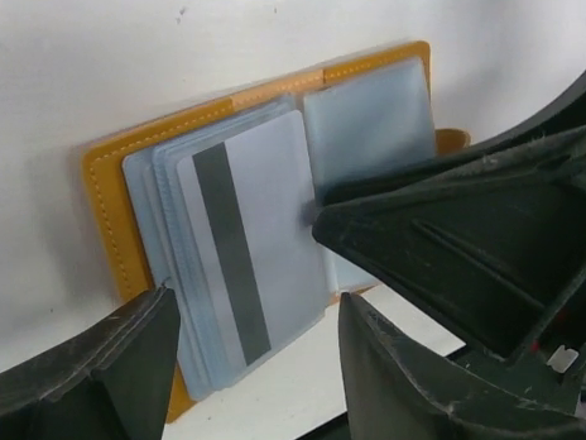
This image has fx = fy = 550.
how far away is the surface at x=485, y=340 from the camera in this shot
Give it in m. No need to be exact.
0.19 m
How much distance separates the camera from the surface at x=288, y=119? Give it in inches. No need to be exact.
8 in
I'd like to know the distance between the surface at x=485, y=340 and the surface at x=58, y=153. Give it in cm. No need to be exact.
15 cm
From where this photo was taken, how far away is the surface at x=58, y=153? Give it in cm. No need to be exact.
16 cm
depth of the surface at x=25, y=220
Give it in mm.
160 mm
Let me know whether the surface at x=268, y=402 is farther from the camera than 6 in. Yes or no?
yes
